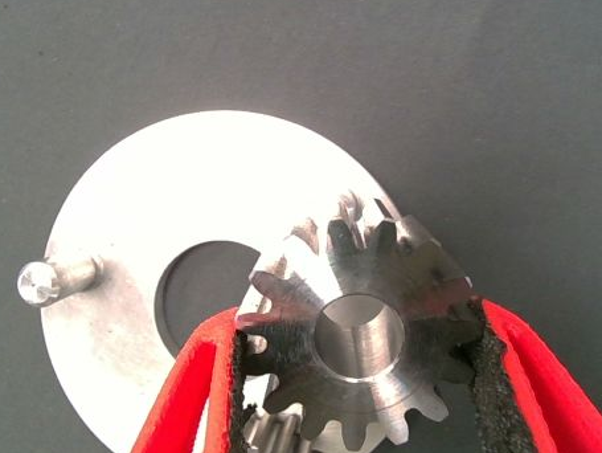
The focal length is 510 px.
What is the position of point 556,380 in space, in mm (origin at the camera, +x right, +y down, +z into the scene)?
(37, 22, 74)

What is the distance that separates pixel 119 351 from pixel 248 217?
2.63 inches

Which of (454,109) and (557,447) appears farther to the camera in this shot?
(454,109)

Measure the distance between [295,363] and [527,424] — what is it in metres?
0.04

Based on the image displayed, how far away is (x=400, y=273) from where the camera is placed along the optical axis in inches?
3.34

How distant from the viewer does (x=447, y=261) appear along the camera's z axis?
3.41 inches

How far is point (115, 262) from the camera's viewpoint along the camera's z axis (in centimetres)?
17.9

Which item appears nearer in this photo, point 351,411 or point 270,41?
point 351,411

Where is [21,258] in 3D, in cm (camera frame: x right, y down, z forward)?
(-10.2, 1.2, 18.8)

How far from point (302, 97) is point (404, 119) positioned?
0.113 feet

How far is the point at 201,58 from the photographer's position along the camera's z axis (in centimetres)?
17.1

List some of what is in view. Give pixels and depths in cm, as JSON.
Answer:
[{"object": "disc", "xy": [122, 207], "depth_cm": 17.6}, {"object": "steel-grey gear", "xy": [365, 333], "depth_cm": 8.8}]

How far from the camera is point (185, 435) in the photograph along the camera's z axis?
76mm

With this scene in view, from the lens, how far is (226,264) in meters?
0.18

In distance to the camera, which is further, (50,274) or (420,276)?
(50,274)

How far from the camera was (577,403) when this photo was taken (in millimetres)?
70

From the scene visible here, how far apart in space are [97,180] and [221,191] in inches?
1.74

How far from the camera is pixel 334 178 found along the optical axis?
0.543 ft
